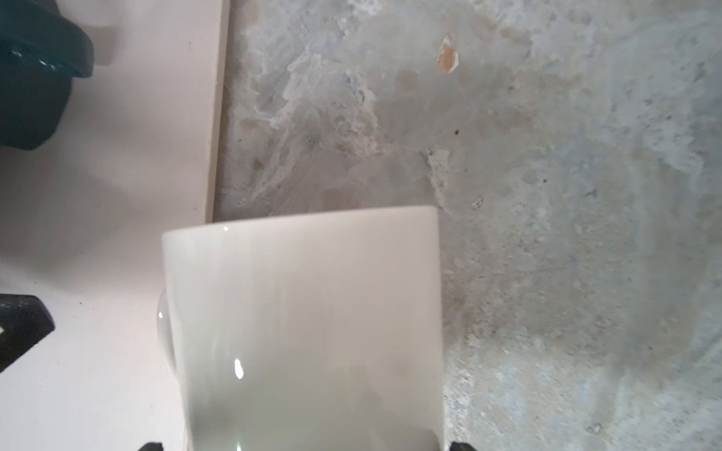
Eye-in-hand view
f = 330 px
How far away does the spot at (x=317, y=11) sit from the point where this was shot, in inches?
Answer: about 6.1 in
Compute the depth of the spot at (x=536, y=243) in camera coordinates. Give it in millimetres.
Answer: about 147 mm
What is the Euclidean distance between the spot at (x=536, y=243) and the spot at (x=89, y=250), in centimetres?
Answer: about 22.3 cm
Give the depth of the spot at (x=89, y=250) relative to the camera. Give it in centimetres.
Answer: about 16.4 cm
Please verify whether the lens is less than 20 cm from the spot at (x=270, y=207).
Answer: yes
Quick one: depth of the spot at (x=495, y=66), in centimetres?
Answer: about 14.9 cm
